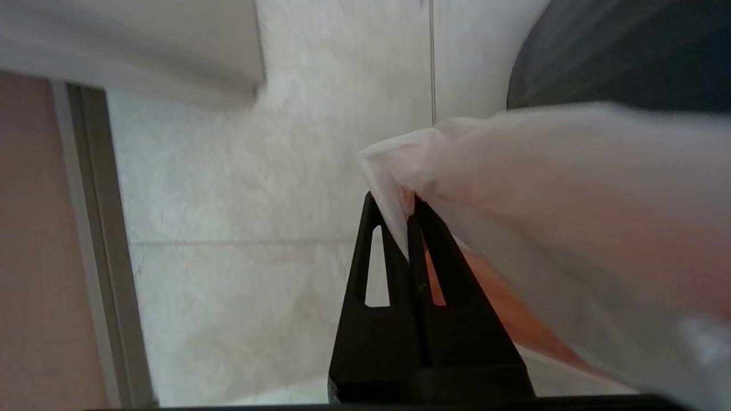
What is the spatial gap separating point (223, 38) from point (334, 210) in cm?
16.1

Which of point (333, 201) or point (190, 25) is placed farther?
point (333, 201)

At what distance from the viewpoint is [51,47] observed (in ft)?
0.532

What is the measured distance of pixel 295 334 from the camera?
14.25 inches

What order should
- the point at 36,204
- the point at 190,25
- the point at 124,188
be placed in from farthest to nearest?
the point at 124,188
the point at 36,204
the point at 190,25

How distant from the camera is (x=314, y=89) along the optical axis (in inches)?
12.80

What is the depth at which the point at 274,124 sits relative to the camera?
0.335 m

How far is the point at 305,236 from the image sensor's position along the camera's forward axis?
1.127 ft

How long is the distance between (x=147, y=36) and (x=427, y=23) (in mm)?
207

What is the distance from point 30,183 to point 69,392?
0.626 feet

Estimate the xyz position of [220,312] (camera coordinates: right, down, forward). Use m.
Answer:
(-0.143, 0.105, 0.376)

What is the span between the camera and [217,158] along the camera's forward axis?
350mm

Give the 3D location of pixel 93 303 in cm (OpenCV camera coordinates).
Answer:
(-25.6, 9.1, 35.3)

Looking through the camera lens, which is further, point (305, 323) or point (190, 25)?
point (305, 323)

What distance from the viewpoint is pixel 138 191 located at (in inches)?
14.59

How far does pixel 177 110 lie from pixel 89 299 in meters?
0.198

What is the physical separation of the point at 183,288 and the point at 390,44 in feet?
1.022

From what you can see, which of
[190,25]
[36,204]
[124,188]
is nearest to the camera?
[190,25]

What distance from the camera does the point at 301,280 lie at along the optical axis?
351mm

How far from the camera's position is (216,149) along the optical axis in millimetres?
349

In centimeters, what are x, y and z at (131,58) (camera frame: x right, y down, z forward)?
(-12.3, -8.1, 19.7)

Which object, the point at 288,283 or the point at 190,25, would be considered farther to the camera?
the point at 288,283

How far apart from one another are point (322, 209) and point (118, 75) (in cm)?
18.1
